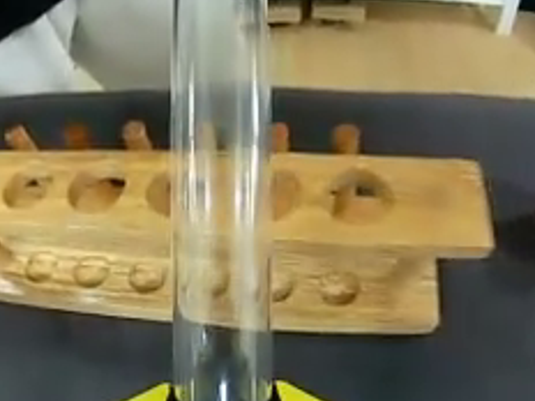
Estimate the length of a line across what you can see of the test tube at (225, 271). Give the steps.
Physical size ≈ 2.0 cm
Endpoints: (174, 271), (268, 271)
Size in pixels = 268 - 174 = 94 px
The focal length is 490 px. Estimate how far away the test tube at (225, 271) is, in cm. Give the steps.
Depth = focal length · physical size / size in pixels = 490 · 2.0 / 94 = 10.4 cm
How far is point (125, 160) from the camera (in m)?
0.175
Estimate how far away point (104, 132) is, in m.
0.299
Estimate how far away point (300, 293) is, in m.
0.214
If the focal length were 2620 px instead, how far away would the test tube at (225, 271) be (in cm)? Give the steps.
Depth = focal length · physical size / size in pixels = 2620 · 2.0 / 94 = 55.7 cm
